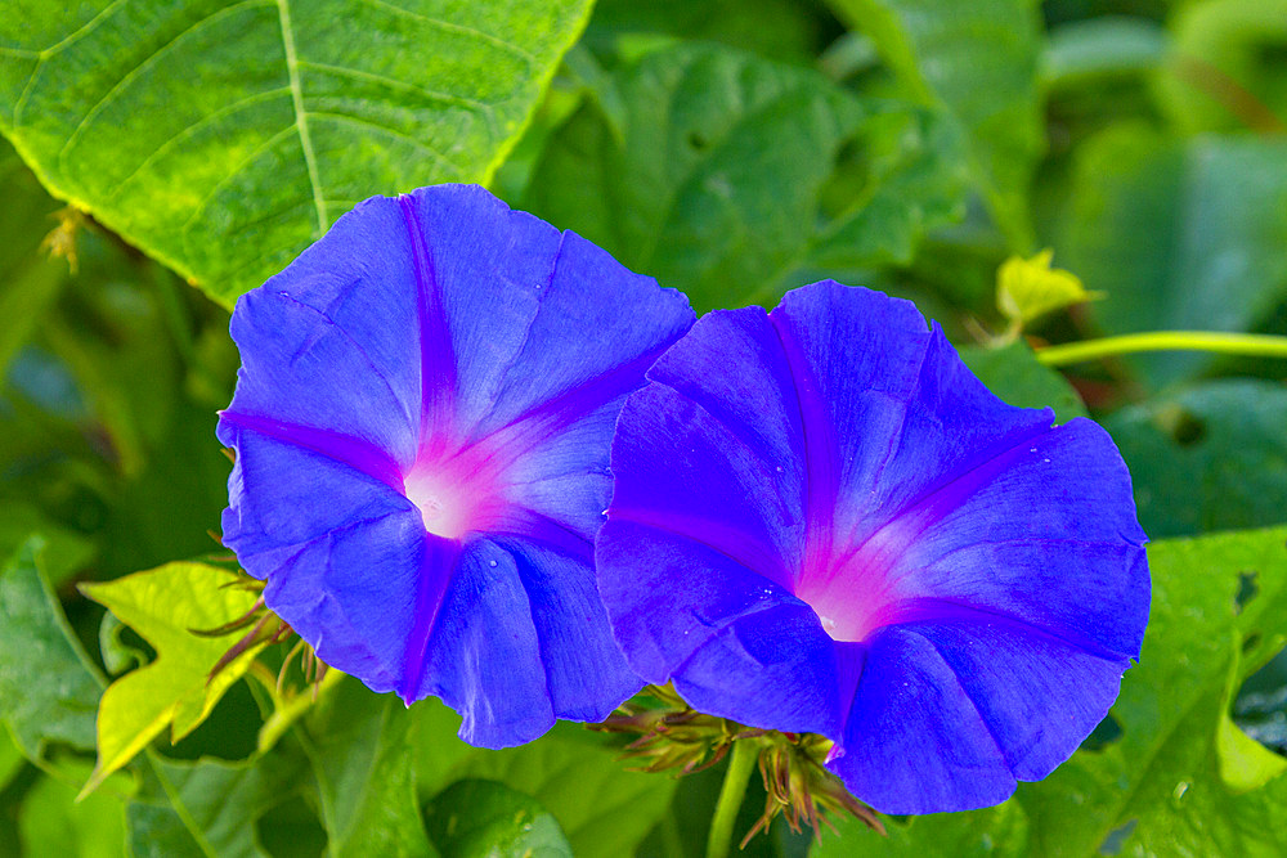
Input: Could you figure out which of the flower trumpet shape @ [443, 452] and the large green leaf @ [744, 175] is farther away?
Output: the large green leaf
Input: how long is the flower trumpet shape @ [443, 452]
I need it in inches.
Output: 3 inches
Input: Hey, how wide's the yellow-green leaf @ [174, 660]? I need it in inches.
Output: 1 inch
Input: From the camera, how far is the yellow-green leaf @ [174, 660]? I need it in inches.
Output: 10 inches
